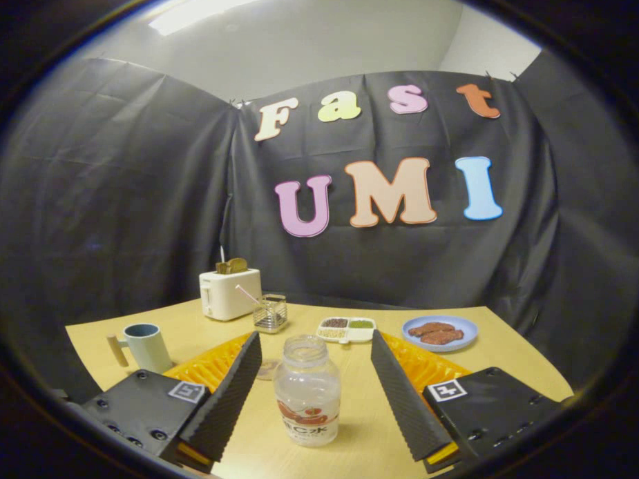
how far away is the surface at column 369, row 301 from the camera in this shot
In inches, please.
36.9 inches
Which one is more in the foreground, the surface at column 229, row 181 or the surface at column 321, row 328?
the surface at column 321, row 328
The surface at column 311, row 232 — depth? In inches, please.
41.9 inches
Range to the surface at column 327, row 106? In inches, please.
41.7 inches
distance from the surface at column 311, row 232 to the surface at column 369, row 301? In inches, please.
17.5 inches
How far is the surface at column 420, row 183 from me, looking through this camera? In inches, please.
32.9 inches
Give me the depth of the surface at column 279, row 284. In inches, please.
45.3 inches
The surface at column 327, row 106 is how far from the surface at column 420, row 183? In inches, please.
28.6 inches
